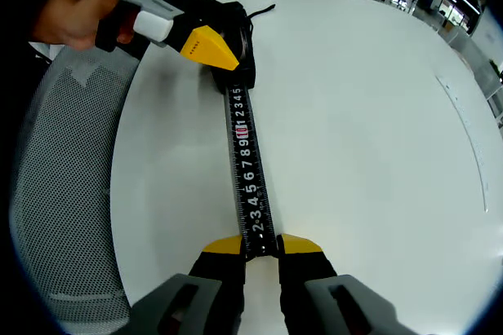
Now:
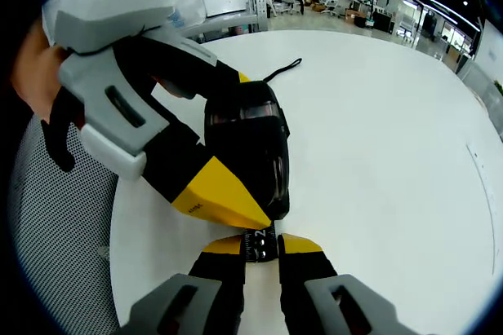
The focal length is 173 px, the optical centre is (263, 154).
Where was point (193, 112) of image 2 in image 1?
hidden
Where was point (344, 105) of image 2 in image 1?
[307, 30]
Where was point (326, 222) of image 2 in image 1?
[289, 89]
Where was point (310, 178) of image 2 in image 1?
[276, 66]
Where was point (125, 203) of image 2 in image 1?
[132, 110]
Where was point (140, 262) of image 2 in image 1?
[141, 146]
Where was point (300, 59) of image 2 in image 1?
[274, 5]
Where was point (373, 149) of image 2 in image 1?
[330, 54]
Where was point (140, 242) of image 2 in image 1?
[144, 130]
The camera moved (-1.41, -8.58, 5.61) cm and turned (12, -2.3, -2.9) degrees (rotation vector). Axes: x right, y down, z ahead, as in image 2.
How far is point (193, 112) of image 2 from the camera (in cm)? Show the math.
Same point in image 1: hidden, so can't triangulate
Estimated depth ≈ 21.2 cm
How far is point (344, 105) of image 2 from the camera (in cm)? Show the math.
Same point in image 1: (307, 30)
Lens distortion: too large to triangulate
Estimated depth ≈ 20.1 cm
